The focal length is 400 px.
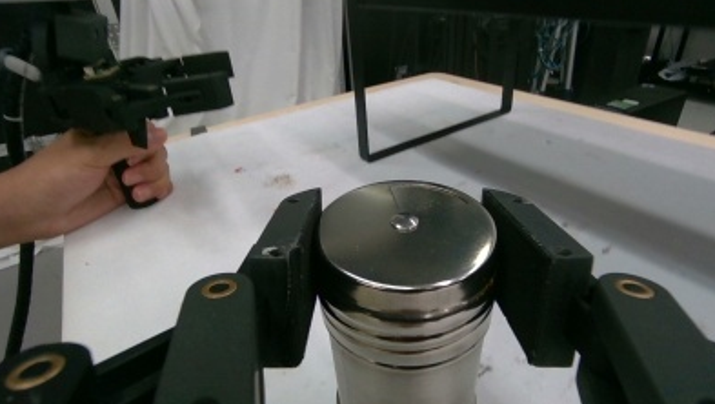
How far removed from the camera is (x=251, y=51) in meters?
1.631

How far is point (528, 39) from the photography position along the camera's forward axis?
195.3cm

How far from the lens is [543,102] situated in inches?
19.34

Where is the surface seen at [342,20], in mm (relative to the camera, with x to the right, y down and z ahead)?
(-63, -799, 1732)

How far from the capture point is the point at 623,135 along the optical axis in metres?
0.388

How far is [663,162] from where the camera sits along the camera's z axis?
334mm

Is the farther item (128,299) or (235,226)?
(235,226)

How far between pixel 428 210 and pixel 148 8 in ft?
5.435

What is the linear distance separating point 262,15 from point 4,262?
4.325 ft

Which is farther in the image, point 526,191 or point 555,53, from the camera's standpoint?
point 555,53

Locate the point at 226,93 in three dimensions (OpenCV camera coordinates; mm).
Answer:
(-88, -73, 267)

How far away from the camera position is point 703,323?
19.2 centimetres

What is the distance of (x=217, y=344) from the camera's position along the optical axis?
52mm

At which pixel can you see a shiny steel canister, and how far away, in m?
(404, 279), 0.066 m

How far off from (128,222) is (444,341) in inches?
12.27

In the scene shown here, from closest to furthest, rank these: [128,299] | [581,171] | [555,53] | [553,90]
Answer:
[128,299]
[581,171]
[555,53]
[553,90]

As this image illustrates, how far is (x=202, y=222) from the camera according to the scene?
1.001ft

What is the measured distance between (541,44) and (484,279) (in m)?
2.333
